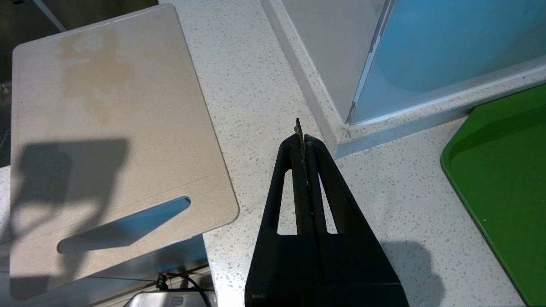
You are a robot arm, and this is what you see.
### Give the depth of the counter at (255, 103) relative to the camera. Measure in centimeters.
39.7 centimeters.

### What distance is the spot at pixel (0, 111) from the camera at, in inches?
28.4 inches.

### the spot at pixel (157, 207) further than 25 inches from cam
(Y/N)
N

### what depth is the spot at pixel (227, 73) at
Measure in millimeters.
Estimated at 423 millimeters.

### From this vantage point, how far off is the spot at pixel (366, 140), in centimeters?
Approximately 34.1 centimeters.

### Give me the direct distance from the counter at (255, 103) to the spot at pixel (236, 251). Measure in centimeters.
Around 19.2 centimeters, point to point.

